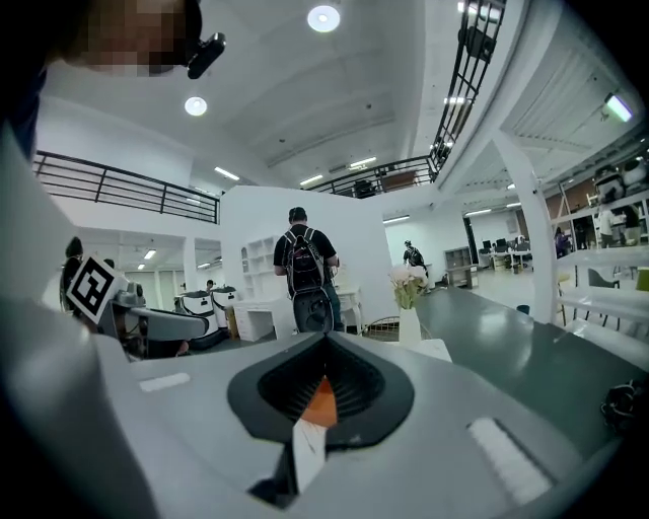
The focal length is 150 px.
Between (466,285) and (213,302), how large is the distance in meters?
6.514

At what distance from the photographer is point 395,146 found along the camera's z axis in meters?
5.382

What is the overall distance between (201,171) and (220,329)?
5745 millimetres

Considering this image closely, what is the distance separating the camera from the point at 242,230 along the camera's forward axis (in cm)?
323.8

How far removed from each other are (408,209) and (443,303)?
2.779 meters

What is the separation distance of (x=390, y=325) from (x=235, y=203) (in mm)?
4281

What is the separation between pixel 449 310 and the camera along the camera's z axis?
2.298m

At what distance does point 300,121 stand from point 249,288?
528.9 centimetres

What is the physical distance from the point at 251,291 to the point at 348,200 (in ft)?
8.624

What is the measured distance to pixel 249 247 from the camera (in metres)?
2.955

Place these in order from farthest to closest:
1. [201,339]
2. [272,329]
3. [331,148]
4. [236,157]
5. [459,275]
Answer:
[331,148]
[236,157]
[459,275]
[272,329]
[201,339]

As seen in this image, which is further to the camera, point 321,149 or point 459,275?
point 321,149

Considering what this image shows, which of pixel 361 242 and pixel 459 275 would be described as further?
pixel 459 275

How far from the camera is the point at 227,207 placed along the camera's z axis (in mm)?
3495

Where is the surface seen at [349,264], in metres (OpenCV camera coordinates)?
(0.349, 0.117, 2.434)

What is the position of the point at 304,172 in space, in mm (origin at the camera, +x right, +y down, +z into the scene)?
(-1103, -4061, 6819)

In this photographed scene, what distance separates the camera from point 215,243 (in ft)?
13.040

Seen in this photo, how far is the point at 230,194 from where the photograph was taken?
11.462ft

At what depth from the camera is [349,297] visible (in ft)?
6.669

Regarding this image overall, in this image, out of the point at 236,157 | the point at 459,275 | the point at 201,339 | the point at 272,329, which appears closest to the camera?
the point at 201,339

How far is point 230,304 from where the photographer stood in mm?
2817

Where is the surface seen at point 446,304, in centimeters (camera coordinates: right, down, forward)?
(244.9, 98.6, 261.2)
